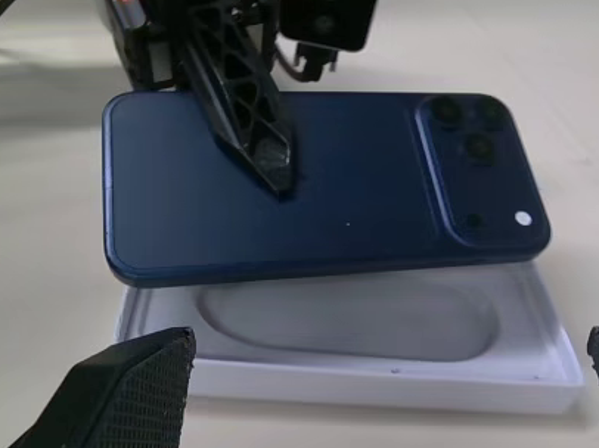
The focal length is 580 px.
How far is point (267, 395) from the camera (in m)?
0.210
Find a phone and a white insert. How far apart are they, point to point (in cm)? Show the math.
Phone: pixel (416, 182), depth ≈ 21.1 cm
White insert: pixel (465, 338), depth ≈ 24.6 cm
Gap across the image ≈ 6.4 cm
Depth gap = 24.6 - 21.1 = 3.5 cm
Straight-line distance = √(gap across the image² + depth gap²) = √(6.4² + 3.5²) = 7.3 cm
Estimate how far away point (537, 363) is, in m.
0.241
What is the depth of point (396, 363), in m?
0.227
